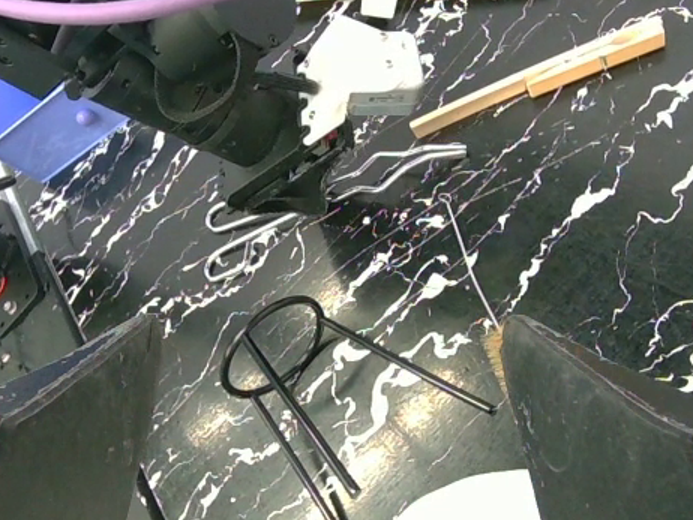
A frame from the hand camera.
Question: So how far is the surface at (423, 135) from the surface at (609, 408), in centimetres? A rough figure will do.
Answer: About 37 cm, straight-line.

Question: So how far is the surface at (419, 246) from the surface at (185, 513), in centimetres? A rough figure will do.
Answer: About 25 cm, straight-line.

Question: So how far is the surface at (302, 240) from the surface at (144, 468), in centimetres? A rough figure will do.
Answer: About 21 cm, straight-line.

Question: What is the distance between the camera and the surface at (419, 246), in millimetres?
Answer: It's roughly 410 mm from the lens.

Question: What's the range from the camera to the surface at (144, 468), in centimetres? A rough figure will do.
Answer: Close to 45 cm.

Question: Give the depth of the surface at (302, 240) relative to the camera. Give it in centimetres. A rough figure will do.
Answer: Roughly 46 cm.

